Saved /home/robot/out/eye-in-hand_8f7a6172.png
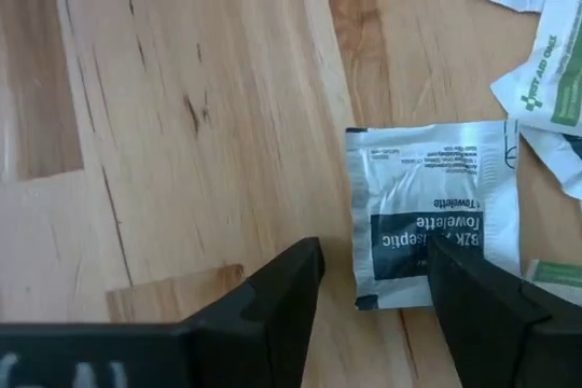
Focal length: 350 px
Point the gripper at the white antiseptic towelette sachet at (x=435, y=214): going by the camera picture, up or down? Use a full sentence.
In the wrist camera image, pointing straight at the white antiseptic towelette sachet at (x=435, y=214) requires the gripper to move up.
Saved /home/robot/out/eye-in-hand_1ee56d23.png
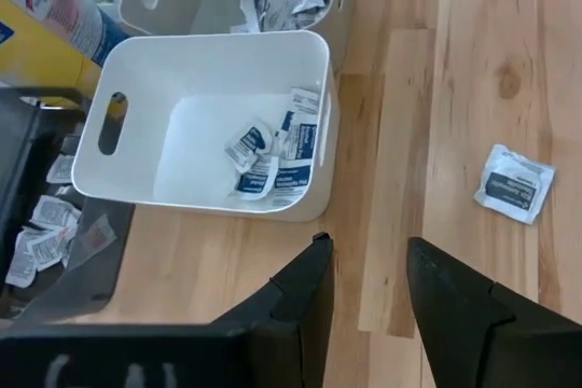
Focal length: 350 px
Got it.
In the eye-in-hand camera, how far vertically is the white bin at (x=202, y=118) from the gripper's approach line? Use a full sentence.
Measured in the wrist cam image, the white bin at (x=202, y=118)'s vertical distance from the end effector's aim line is 10 mm up.
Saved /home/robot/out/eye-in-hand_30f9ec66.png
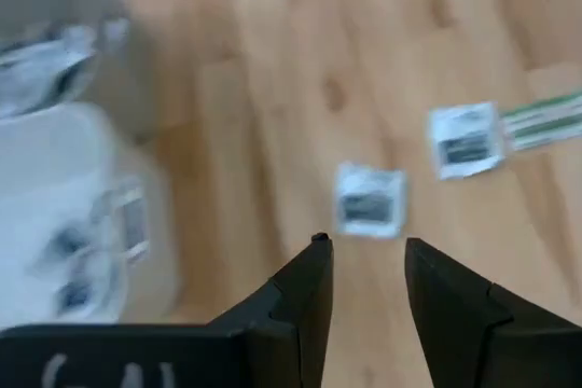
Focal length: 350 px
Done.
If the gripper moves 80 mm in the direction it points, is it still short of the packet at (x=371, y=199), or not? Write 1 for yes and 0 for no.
1
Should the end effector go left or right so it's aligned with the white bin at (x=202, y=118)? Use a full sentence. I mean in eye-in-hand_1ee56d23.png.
The lateral correction needed for the white bin at (x=202, y=118) is to the left.
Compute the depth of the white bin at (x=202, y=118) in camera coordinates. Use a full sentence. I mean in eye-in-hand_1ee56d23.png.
The distance between the camera and the white bin at (x=202, y=118) comes out to 349 mm.
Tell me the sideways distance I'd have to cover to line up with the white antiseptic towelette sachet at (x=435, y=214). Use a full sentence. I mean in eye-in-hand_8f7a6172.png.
Measured left/right from the fingertips, the white antiseptic towelette sachet at (x=435, y=214) sits 14 mm right.
